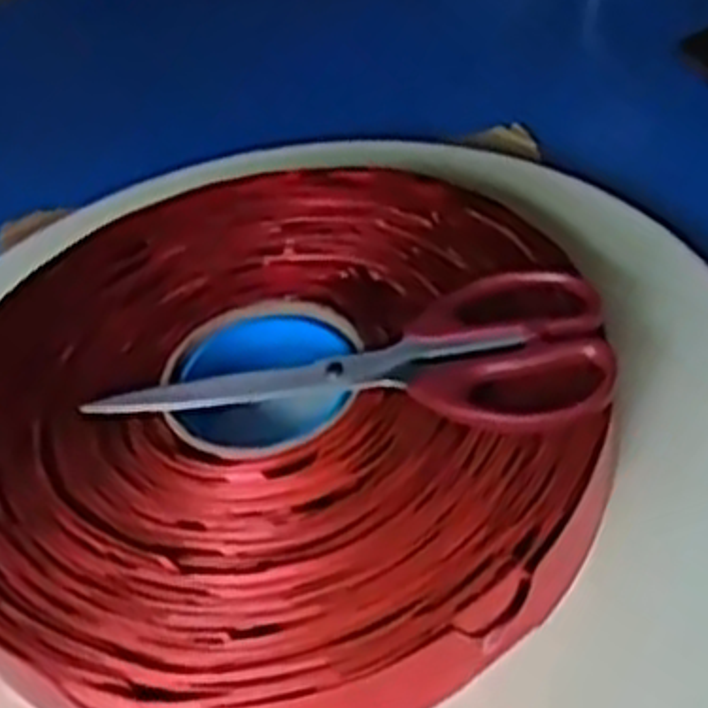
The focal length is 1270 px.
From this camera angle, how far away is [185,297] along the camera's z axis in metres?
0.563

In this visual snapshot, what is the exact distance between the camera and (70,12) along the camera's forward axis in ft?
4.043

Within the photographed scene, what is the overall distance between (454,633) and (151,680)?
0.325 feet

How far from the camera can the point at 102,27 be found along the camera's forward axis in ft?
3.861

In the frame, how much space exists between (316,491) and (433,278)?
0.118m

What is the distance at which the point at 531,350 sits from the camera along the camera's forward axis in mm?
499

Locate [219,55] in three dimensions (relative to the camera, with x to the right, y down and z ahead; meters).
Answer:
(-0.106, -0.235, 1.004)

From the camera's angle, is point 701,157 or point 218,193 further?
point 701,157

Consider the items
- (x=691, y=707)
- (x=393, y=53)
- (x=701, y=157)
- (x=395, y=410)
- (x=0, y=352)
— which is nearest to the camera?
(x=691, y=707)

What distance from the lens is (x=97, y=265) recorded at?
58.5 centimetres

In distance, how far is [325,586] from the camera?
17.78 inches

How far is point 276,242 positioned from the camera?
0.583 meters

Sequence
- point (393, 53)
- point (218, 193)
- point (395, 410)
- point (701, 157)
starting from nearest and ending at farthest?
point (395, 410), point (218, 193), point (701, 157), point (393, 53)

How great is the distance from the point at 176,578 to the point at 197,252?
173 mm

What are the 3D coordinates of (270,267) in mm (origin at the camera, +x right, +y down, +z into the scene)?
(-36, -39, 572)

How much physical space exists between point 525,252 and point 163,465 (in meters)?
0.176

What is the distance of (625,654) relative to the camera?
1.501ft

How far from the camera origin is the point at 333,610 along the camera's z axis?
1.466ft

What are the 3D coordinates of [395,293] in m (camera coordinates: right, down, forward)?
(0.018, -0.026, 0.549)

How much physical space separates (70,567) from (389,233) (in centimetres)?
19.7

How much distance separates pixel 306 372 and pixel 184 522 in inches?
2.88

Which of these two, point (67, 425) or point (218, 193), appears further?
point (218, 193)

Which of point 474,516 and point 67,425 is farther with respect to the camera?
point 67,425
